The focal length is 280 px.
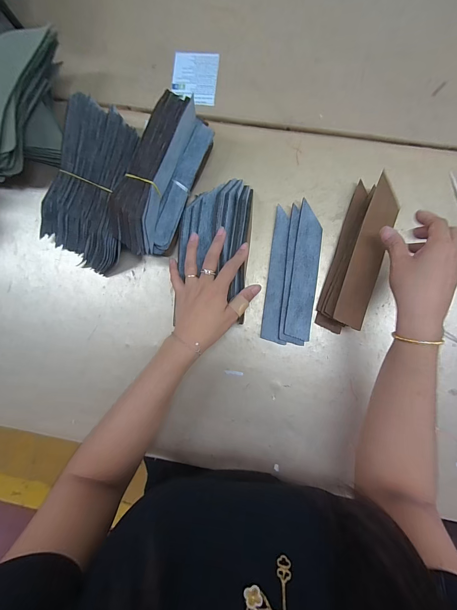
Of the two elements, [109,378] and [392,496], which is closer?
[392,496]

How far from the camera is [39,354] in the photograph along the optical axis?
1.439ft

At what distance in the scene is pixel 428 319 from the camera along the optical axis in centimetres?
28.5

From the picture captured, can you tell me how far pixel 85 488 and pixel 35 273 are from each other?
326 millimetres

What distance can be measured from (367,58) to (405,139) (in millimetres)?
134

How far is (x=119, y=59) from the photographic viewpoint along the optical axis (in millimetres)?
454

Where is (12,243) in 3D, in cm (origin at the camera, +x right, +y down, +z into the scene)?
(-34.9, -9.9, 45.0)

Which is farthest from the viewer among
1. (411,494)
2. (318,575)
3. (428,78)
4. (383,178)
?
(428,78)

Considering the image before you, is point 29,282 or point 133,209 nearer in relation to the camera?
point 133,209

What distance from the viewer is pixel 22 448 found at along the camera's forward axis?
1194 mm

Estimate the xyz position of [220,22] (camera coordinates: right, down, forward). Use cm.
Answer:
(-1.2, -44.2, 43.7)

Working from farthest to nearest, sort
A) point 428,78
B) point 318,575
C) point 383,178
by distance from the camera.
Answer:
point 428,78 → point 383,178 → point 318,575

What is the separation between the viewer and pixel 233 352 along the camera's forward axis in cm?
42.2

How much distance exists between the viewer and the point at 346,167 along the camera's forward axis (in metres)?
0.423

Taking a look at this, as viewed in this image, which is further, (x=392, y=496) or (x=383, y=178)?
(x=383, y=178)

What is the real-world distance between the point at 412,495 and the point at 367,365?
161mm

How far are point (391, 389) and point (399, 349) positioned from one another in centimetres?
4.6

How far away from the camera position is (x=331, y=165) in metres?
0.425

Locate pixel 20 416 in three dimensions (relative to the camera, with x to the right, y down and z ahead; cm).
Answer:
(-31.9, 17.1, 42.8)

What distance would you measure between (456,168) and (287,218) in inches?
10.06

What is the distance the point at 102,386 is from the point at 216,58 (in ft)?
1.766

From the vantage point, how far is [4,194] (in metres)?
0.452

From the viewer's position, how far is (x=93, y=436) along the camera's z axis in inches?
13.03
